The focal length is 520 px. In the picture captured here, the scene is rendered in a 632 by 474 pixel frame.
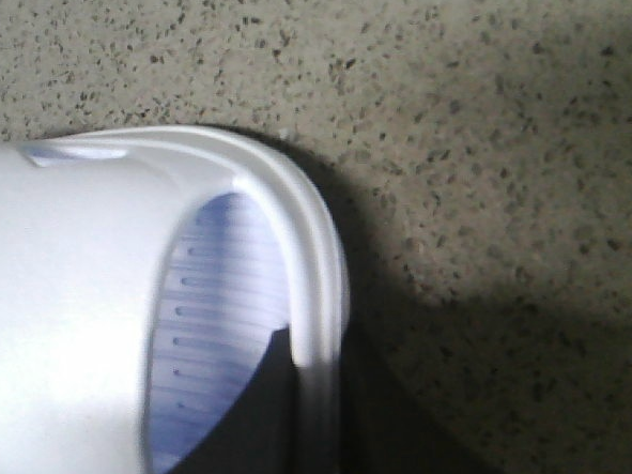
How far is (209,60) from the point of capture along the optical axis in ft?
0.521

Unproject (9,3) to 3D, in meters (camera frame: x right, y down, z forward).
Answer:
(-0.117, -0.089, 0.199)

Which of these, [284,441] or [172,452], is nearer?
[284,441]

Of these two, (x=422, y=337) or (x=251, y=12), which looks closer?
(x=422, y=337)

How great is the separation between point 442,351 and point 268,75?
0.089m

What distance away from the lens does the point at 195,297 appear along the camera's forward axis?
123 mm

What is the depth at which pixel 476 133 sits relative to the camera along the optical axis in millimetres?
124

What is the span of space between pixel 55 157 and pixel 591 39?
0.421 ft

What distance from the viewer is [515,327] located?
0.393 ft

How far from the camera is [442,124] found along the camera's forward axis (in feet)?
0.420

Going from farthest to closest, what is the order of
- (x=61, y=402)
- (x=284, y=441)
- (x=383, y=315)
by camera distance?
(x=383, y=315) → (x=61, y=402) → (x=284, y=441)

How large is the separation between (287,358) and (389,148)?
0.063 metres

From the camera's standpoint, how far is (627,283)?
11.0cm

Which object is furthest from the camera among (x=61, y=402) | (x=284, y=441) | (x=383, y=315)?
(x=383, y=315)

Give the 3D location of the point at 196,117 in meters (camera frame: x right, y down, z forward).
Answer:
(-0.037, -0.037, 0.160)

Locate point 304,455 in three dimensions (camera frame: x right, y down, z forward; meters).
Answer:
(-0.002, 0.028, 0.069)

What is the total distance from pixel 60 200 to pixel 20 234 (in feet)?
0.037

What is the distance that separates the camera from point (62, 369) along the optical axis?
0.364 feet

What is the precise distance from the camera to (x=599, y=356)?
0.369 feet

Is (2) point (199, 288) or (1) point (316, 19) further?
(1) point (316, 19)

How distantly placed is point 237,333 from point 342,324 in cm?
3.0

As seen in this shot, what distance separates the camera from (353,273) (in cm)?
13.7
